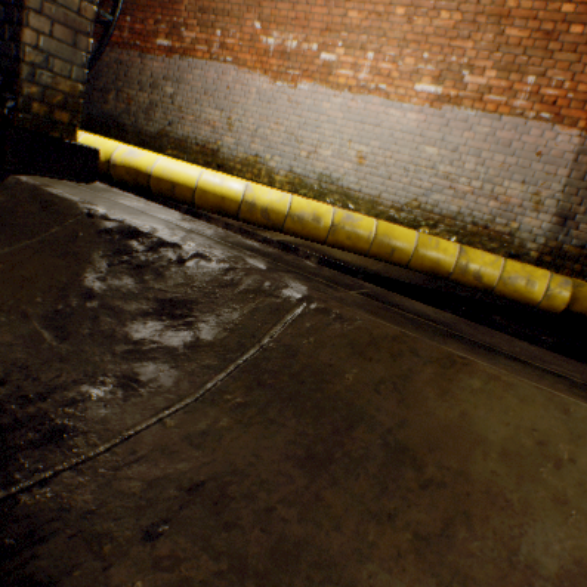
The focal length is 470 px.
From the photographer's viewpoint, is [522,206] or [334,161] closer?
[522,206]

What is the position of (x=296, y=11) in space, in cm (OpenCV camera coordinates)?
(5, -415, 743)

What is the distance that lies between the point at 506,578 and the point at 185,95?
908 cm

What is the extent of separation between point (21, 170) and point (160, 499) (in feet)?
8.71

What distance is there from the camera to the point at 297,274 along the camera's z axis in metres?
2.22

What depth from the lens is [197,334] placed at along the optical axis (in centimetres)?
164

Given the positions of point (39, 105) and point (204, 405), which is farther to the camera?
point (39, 105)

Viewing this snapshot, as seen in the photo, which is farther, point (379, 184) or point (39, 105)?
point (379, 184)

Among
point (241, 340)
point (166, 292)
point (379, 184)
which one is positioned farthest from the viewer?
point (379, 184)

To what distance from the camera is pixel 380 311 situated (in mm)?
1935

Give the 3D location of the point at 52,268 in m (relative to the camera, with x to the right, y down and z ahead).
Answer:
(-0.98, -0.09, 1.96)

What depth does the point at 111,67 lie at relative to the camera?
959 centimetres

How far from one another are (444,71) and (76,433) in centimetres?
671

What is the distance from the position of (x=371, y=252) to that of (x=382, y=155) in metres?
2.43

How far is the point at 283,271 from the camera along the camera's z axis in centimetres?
218

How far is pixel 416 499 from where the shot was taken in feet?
3.70

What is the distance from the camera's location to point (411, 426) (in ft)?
4.37

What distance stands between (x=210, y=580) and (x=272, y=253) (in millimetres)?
1910

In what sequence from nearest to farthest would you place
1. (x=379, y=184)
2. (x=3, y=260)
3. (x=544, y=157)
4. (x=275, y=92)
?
1. (x=3, y=260)
2. (x=544, y=157)
3. (x=379, y=184)
4. (x=275, y=92)

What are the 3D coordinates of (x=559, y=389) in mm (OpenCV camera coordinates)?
(876, 322, 1526)

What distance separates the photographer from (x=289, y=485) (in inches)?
44.0

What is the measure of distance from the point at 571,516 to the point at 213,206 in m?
4.40

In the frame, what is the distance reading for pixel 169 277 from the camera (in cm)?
192
